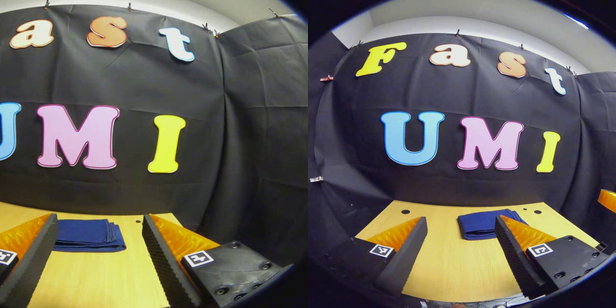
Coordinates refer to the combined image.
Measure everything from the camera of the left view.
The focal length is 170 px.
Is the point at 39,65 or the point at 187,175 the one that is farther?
the point at 187,175

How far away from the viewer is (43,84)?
1.850 ft

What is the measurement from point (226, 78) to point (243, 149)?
1.592ft

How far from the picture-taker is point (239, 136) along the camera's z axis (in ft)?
2.74

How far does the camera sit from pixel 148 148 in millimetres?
775

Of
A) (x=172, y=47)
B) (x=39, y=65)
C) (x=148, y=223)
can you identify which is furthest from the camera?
(x=172, y=47)

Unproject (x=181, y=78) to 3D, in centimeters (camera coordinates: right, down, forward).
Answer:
(16.7, -42.7, 80.1)

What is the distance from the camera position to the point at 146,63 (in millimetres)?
730

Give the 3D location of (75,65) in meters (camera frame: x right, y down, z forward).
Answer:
(-0.319, -0.454, 0.598)

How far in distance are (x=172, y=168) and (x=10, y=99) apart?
862mm

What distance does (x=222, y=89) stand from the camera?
90.7cm

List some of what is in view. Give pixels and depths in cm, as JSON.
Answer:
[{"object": "jeans", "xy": [90, 235], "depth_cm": 57.7}]

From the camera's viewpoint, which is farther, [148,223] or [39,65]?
[39,65]

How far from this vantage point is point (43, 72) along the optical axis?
1.814 feet

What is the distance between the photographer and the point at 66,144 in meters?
0.64

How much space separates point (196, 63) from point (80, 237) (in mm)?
1128

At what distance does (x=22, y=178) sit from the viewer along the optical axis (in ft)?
2.06

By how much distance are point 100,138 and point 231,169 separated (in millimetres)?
696
